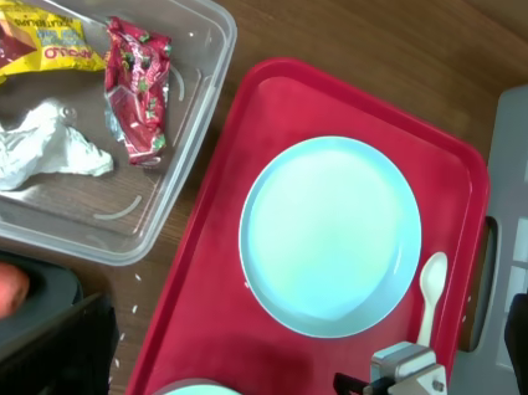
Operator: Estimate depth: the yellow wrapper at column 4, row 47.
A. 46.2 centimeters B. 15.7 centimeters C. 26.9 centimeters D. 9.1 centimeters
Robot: C
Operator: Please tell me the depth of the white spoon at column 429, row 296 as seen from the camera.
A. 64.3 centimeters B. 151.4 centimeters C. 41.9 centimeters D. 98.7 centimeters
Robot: C
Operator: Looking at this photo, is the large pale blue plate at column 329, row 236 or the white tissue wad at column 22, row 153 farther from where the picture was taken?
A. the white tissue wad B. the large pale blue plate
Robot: B
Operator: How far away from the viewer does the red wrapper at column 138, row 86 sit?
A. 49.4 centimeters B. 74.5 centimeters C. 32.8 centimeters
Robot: C
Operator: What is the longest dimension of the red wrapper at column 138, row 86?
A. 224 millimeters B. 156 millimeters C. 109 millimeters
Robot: C
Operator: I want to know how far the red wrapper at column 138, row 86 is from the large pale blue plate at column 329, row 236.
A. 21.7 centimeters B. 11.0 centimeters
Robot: A
